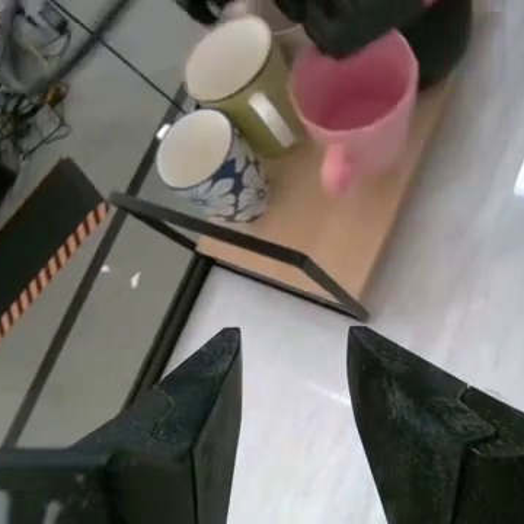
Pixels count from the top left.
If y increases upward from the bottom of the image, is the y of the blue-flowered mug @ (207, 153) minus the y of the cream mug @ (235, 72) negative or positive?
Negative
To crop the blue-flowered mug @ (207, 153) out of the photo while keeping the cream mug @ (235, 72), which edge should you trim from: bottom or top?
Bottom
